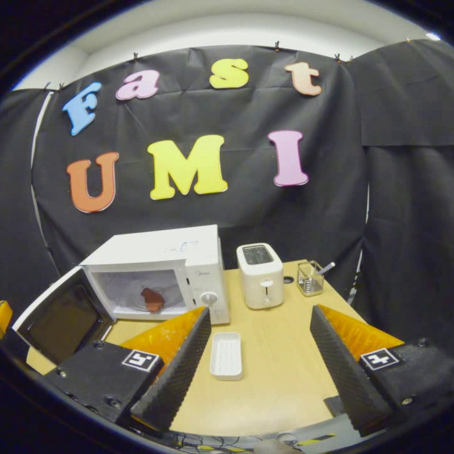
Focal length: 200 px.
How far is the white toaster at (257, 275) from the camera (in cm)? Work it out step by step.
Actual size ≈ 12.7 cm
Endpoints: (241, 278), (283, 272)
Size in pixels = √((283 - 241)² + (278 - 272)²) = 42 px
Depth = focal length × actual size / size in pixels = 200 × 12.7 / 42 = 60.5 cm
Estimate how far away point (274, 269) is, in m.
0.583
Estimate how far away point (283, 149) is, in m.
0.862
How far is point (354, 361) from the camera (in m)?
0.064
